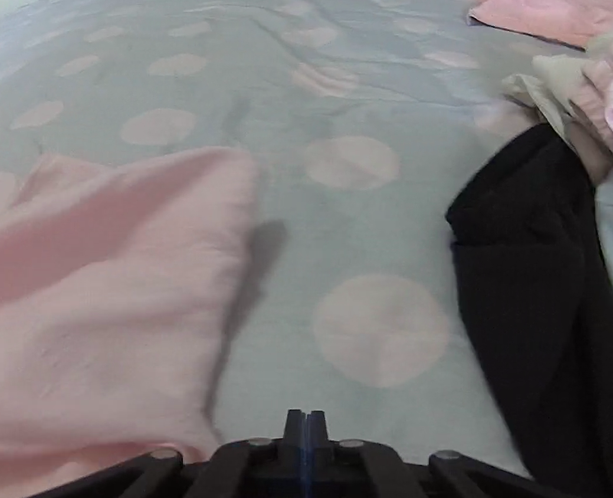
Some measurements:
[INFO] the spot at (126,409) depth value: 15.6cm
[INFO] depth difference (the spot at (418,282) farther than the spot at (419,420)): 5.7cm
[INFO] depth to the spot at (243,365): 20.8cm
